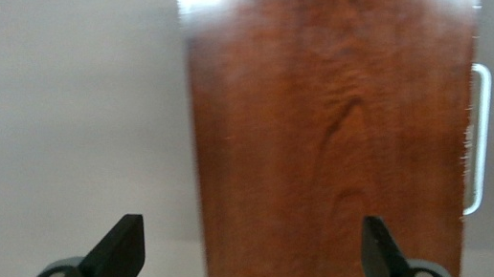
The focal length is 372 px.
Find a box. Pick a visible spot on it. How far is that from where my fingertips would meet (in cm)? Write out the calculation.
Where the fingertips would meet: pixel (252, 234), depth ≈ 16.4 cm
Box: pixel (329, 139), depth ≈ 34.1 cm
Forward = object depth - fingertip depth = 34.1 - 16.4 = 17.7 cm
Right of the fingertips ≈ 6.0 cm
Down from the fingertips ≈ -2.2 cm
Total distance = √(forward² + right² + down²) = √(17.7² + 6.0² + (-2.2)²) = 18.8 cm
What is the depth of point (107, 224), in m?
0.649
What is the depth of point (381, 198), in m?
0.346
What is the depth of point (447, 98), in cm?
32.0
